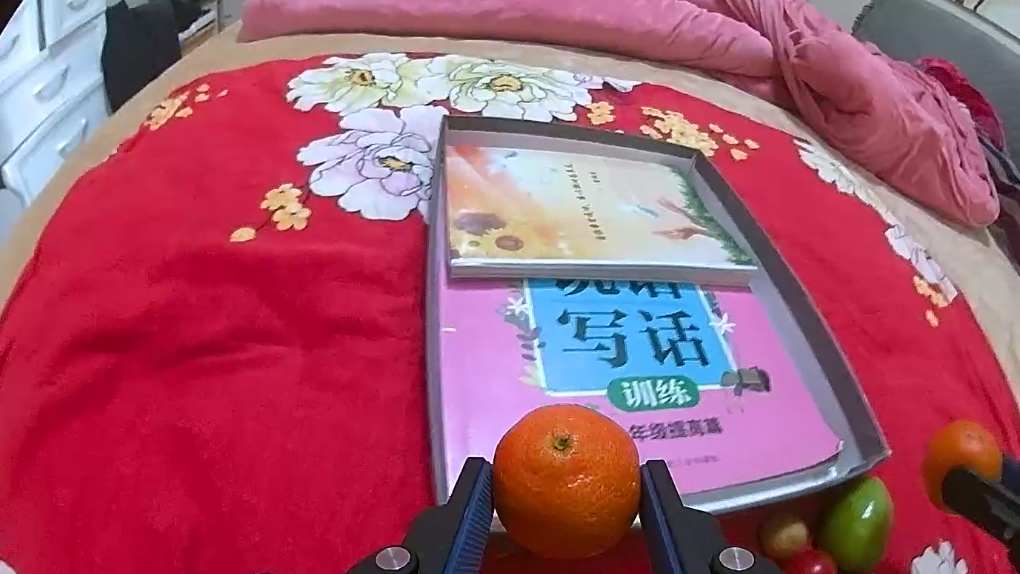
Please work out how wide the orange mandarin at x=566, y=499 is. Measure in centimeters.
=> Looks like 3.5 centimeters.
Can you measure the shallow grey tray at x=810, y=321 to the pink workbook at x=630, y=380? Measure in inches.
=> Close to 5.2 inches.
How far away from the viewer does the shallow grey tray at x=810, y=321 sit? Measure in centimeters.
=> Roughly 26.2 centimeters.
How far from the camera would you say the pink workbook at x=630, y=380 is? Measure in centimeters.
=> It's roughly 22.7 centimeters from the lens.
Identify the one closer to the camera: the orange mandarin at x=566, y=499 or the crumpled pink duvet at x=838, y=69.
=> The orange mandarin.
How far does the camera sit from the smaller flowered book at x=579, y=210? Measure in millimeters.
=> The camera is 295 millimeters from the smaller flowered book at x=579, y=210.
